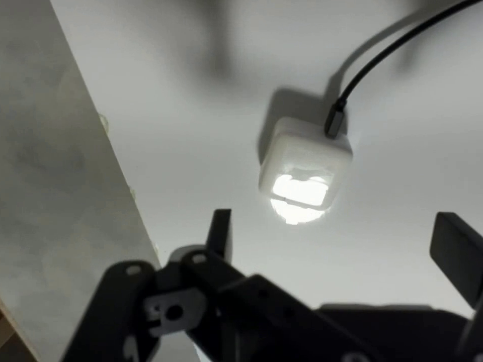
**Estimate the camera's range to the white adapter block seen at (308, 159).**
0.196 meters

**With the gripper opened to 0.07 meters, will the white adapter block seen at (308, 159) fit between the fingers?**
yes

